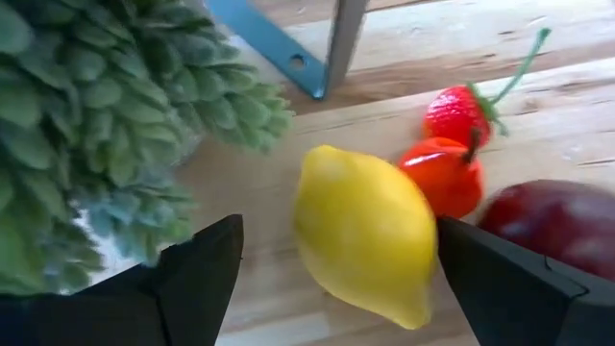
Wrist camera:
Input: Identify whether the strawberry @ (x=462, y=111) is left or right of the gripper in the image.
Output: Confirmed: right.
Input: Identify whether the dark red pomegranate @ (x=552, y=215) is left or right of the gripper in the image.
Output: Confirmed: right.
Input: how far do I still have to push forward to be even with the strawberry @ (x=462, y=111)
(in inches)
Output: 1.0 inches.
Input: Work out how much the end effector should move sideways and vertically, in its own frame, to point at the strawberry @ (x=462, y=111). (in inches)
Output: It's 2.0 inches right and 1.5 inches up.
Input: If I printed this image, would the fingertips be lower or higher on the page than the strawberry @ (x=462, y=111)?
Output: In the image, the fingertips appear lower than the strawberry @ (x=462, y=111).
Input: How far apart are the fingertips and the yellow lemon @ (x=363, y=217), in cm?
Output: Approximately 1.8 centimeters.
